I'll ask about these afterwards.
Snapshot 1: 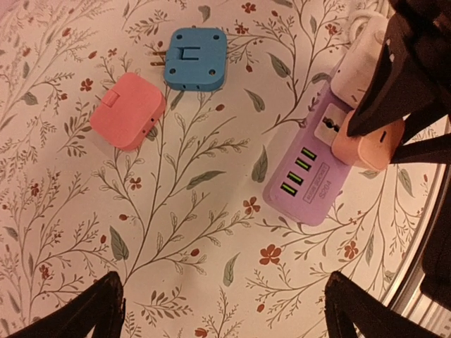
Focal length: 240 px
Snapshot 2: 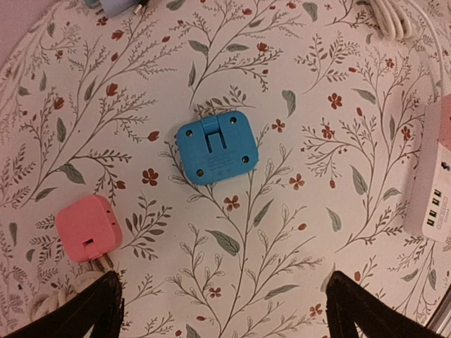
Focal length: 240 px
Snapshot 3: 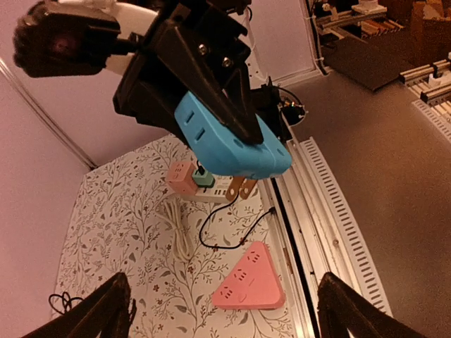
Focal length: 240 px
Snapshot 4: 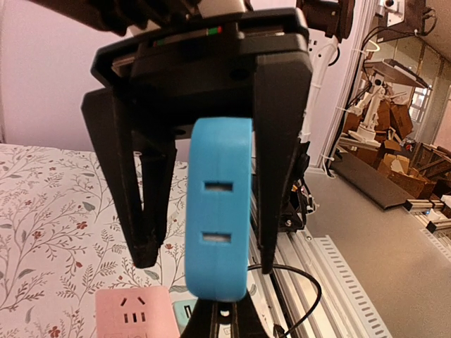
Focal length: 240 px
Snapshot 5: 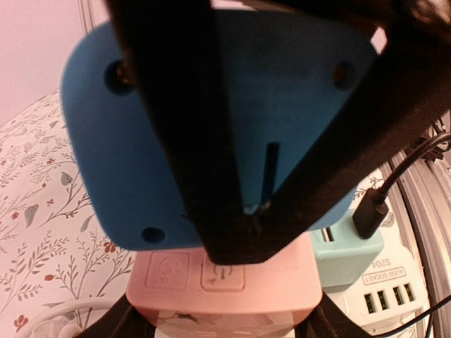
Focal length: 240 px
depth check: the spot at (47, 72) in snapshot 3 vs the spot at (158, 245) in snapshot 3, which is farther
spot at (158, 245) in snapshot 3
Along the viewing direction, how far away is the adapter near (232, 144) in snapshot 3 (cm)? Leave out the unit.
10.6
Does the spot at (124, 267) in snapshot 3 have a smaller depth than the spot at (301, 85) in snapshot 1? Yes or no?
no
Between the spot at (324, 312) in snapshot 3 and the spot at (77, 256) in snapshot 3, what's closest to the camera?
spot at (324, 312) in snapshot 3
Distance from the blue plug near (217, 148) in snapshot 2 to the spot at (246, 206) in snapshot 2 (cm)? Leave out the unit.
5.8
